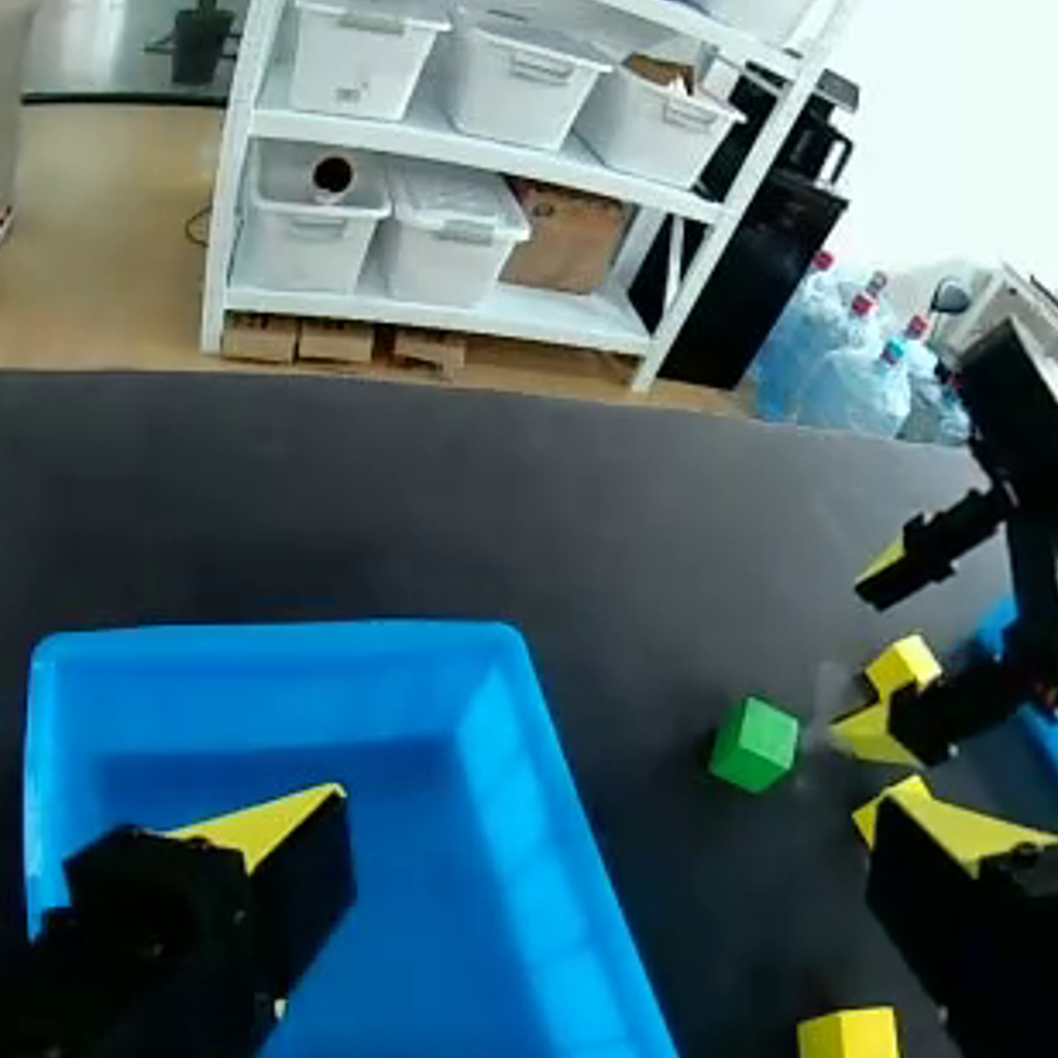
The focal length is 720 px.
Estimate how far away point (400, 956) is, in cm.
22.0
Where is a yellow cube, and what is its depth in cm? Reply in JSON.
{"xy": [846, 1045], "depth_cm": 22.6}
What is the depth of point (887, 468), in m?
0.629
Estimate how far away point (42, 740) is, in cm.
16.0
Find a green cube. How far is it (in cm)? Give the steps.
Location: (757, 747)
Edge pixels: (738, 783), (775, 709)
Apparent span = sqrt((775 - 738)**2 + (783 - 709)**2) = 83 px
Actual span ~ 3.9 cm
Depth = focal length * actual span / apparent span = 720 * 3.9 / 83 = 33.8 cm
